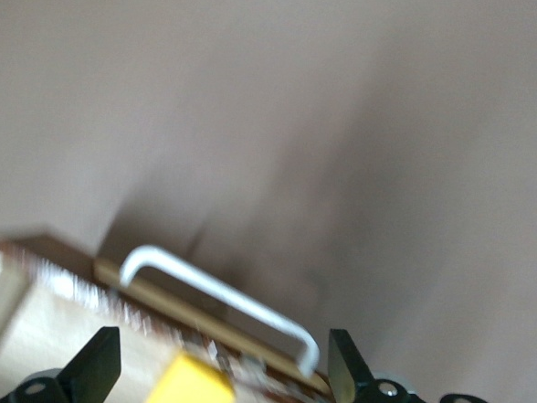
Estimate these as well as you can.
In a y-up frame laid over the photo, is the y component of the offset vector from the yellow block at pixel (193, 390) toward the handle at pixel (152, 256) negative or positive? positive
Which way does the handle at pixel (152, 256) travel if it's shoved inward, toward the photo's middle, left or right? right
